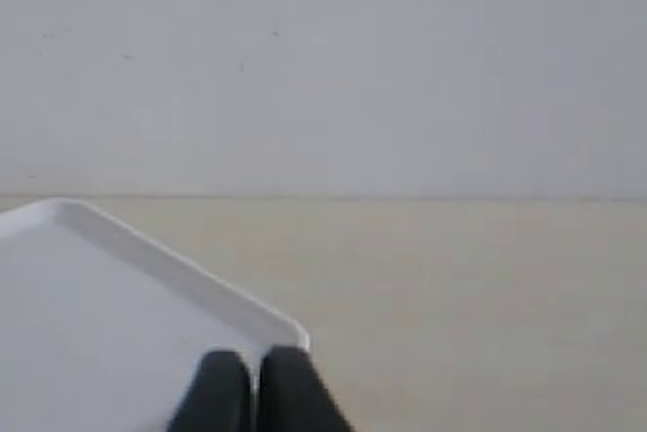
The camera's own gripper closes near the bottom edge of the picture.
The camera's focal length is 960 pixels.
(1) How far are you from the tray at (32,348)? Measure from the fingertips.
Solution: 43.2 cm
